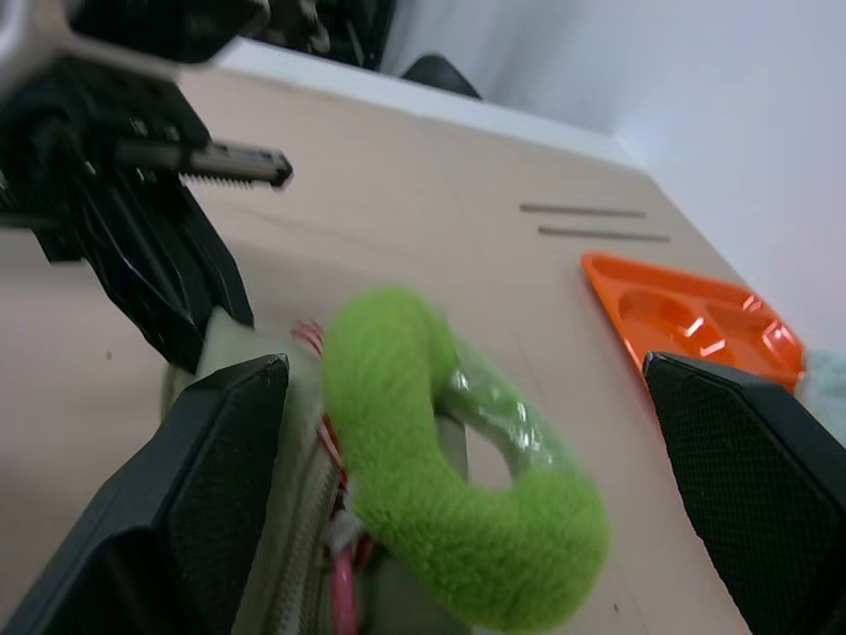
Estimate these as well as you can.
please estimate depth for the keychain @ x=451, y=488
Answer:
About 8.7 centimeters
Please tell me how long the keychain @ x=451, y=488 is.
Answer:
About 6.4 centimeters
